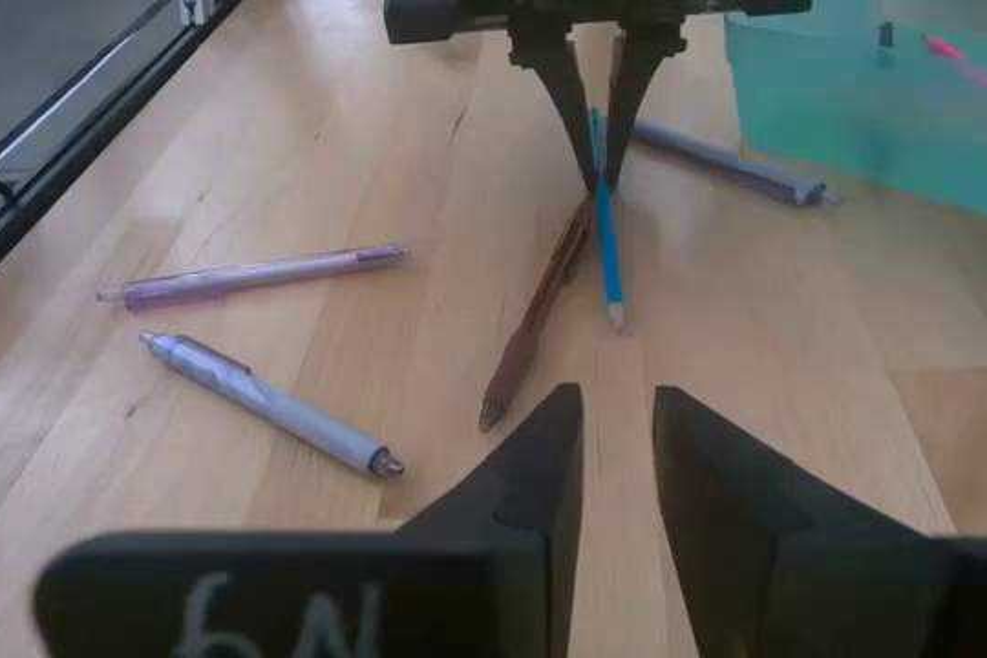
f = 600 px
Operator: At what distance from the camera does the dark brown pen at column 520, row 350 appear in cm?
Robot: 24.2 cm.
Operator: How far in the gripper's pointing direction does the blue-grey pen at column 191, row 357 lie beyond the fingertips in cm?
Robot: 12.7 cm.
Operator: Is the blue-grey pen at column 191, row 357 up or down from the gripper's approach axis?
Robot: Down.
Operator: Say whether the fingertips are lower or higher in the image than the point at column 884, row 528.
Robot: Higher.
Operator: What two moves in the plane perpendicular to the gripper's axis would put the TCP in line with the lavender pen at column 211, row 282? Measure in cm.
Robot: 17.6 cm to the left, 2.2 cm down.
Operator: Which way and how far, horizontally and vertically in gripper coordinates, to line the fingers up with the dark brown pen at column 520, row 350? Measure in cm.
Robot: 2.8 cm to the left, 3.8 cm down.
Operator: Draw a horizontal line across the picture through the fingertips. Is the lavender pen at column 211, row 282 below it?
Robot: No.
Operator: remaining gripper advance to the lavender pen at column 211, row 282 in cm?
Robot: 17.1 cm.
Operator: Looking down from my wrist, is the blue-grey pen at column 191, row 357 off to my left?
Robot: Yes.
